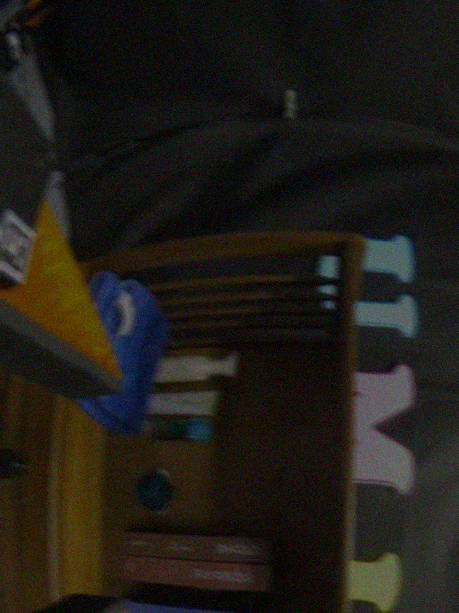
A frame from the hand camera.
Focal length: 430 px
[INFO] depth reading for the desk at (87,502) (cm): 51.2
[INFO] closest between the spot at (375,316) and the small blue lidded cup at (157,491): small blue lidded cup at (157,491)
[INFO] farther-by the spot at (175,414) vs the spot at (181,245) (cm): 18.8
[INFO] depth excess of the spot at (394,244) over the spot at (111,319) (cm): 66.1
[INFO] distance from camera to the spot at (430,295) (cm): 114.5
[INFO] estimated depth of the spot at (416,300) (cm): 114.7
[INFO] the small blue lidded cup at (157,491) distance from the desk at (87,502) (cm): 17.0
